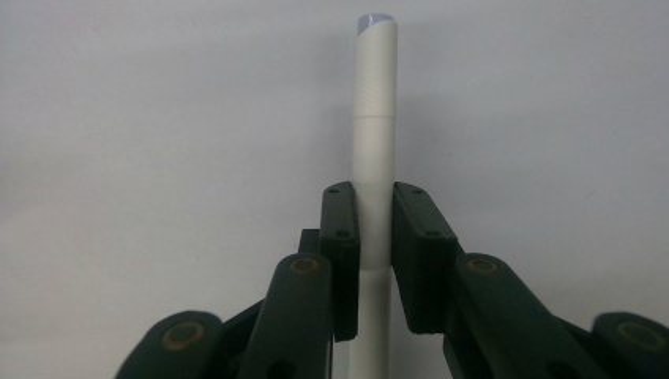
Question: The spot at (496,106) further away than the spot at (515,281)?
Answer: yes

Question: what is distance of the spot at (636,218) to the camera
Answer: Depth: 5.0 in.

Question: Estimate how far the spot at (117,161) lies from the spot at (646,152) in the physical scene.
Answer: approx 8.1 in

